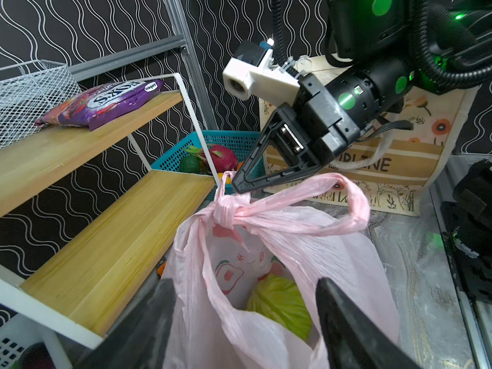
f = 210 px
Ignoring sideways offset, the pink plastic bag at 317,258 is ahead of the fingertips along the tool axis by 0.068 m.
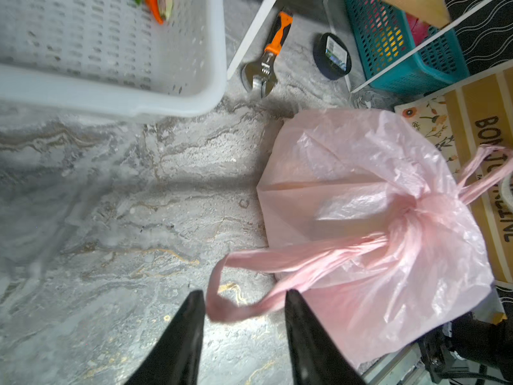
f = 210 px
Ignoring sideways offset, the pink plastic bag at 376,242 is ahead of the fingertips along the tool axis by 0.055 m.
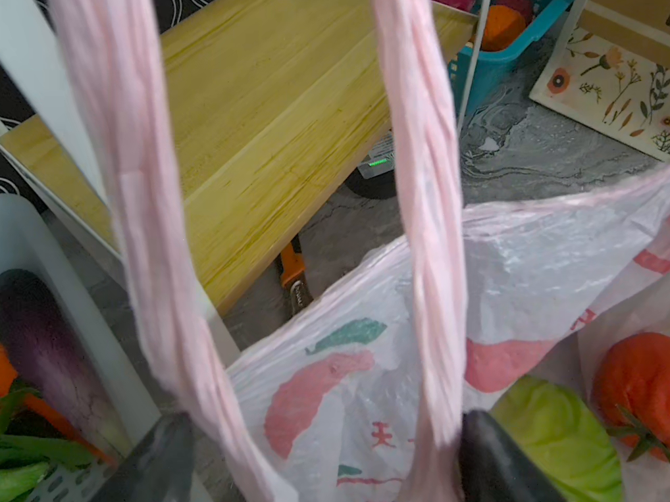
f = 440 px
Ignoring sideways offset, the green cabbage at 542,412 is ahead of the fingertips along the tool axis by 0.106 m.
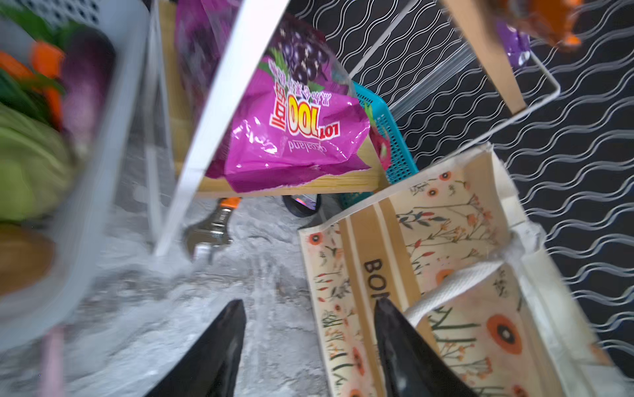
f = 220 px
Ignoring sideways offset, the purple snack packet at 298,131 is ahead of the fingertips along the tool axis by 0.097 m.
